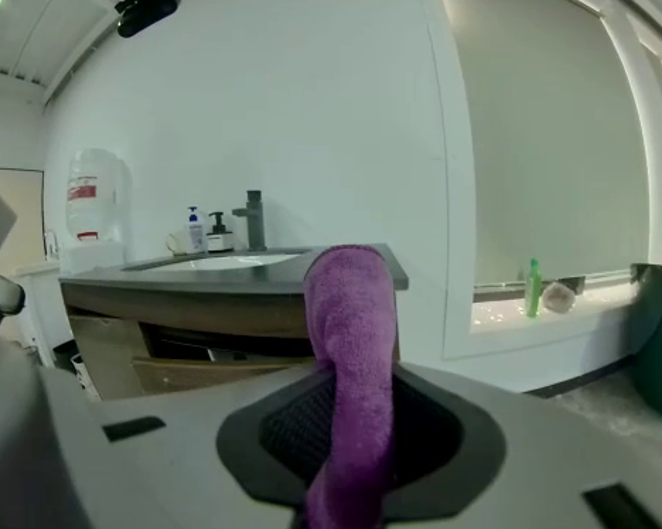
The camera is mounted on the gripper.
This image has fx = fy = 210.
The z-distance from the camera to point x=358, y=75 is 57.0 cm.
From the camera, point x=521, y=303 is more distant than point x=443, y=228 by 17.4 cm.
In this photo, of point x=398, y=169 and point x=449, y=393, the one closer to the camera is point x=449, y=393.
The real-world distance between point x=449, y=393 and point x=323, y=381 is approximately 5.0 cm.
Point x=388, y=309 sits 10.1 cm from the camera.
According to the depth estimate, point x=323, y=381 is 8.4 cm from the camera.
